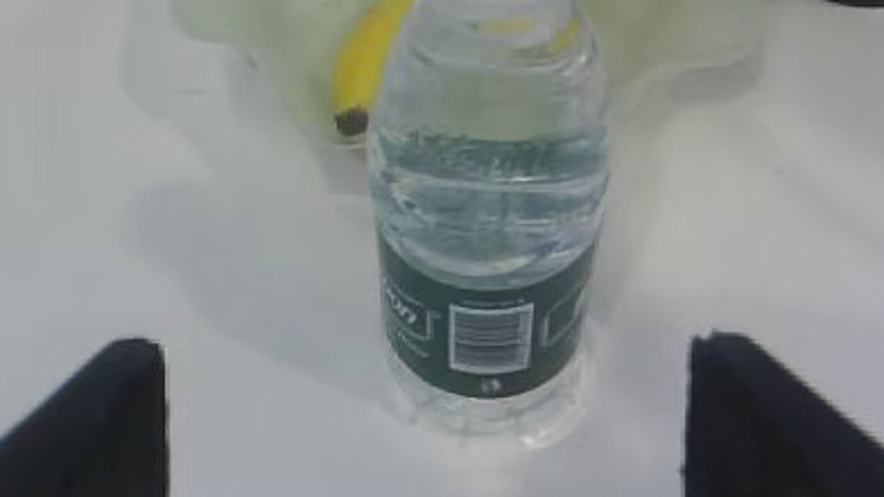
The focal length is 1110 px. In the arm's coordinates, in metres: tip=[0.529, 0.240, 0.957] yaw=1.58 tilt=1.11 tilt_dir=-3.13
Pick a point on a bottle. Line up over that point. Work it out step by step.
Bottle: pixel (487, 125)
Where the gripper would land: below the image
Error right in the image: about 0.015 m
Error up in the image: about 0.104 m
Image right, in the arm's axes = (cos(yaw), sin(yaw)) = (cos(1.58), sin(1.58)) = (-0.009, 1.000)
Image up, in the arm's axes = (-sin(yaw), cos(yaw)) = (-1.000, -0.009)
Move = error right * image right + error up * image up = 0.015 * (-0.009, 1.000) + 0.104 * (-1.000, -0.009) = (-0.104, 0.014) m
New position = tip + move = (0.529, 0.240) + (-0.104, 0.014) = (0.425, 0.254) m
Length of the move = sqrt((-0.104)^2 + 0.014^2) = 0.105 m
Lined up before moving (within 0.02 m)? 0.105 >= 0.02, so no
